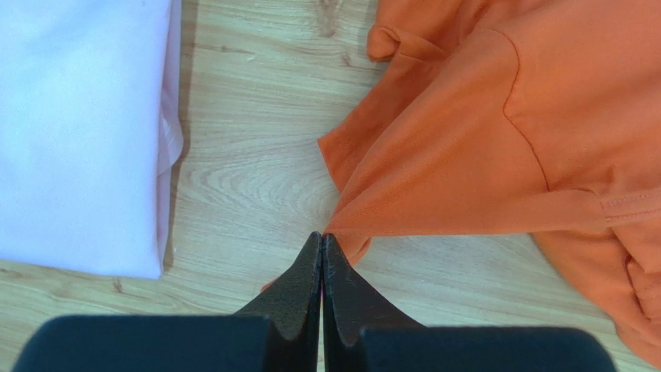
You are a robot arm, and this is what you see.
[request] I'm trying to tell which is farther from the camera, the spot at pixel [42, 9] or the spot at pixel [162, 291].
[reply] It's the spot at pixel [162, 291].
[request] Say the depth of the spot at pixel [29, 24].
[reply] Depth: 0.223 m.
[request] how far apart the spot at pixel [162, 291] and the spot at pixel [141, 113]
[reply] Approximately 0.116 m.
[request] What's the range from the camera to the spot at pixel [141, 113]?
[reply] I'd say 0.221 m.
